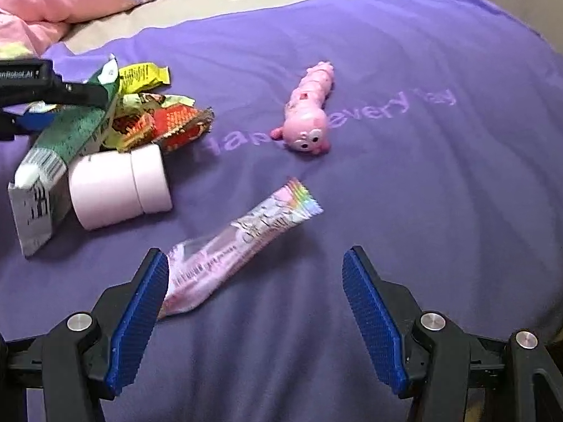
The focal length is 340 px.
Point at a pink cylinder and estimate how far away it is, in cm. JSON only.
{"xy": [121, 189], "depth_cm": 21.2}
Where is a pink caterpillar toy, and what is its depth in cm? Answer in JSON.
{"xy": [310, 111], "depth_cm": 26.1}
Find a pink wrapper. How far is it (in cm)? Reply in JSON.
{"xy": [237, 239], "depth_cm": 17.7}
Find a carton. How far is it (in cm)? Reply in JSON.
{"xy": [60, 156], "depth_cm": 19.6}
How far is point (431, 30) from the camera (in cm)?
45.5
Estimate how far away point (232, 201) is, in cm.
23.5
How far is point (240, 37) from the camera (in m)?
0.471
